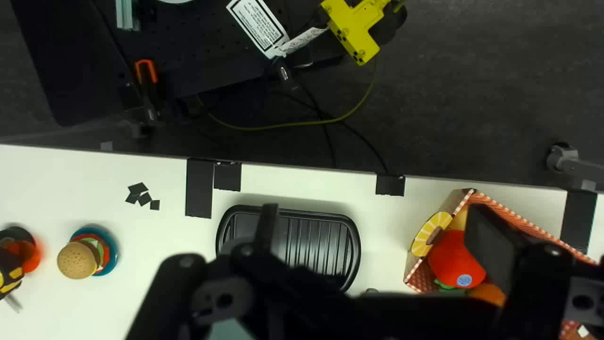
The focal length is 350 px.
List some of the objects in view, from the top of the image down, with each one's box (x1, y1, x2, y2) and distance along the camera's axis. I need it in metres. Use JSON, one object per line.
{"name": "yellow plastic part", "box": [321, 0, 391, 66], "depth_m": 0.499}
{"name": "white paper tag", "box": [226, 0, 289, 59], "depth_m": 0.504}
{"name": "white paper tag", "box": [279, 27, 328, 54], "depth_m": 0.497}
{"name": "black tape piece", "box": [185, 159, 214, 218], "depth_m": 0.623}
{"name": "black tape piece", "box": [213, 163, 242, 192], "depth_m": 0.621}
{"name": "black tape piece", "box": [376, 174, 405, 196], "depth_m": 0.606}
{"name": "black tape piece", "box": [128, 182, 148, 194], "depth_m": 0.635}
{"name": "black tape piece", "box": [560, 190, 597, 254], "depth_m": 0.594}
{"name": "blue plate", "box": [70, 227, 118, 276], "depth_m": 0.651}
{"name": "orange toy fruit", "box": [428, 230, 486, 289], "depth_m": 0.539}
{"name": "yellow and black tool", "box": [0, 247, 24, 312], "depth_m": 0.621}

